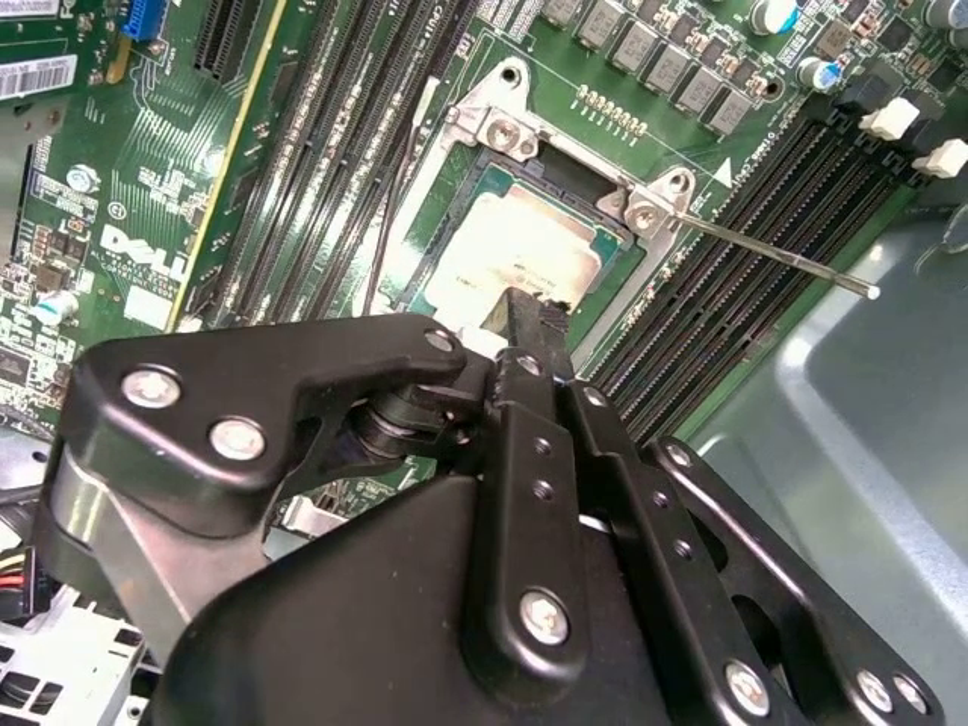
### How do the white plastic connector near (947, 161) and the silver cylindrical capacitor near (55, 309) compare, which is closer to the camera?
white plastic connector

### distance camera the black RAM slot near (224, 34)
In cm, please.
14.2

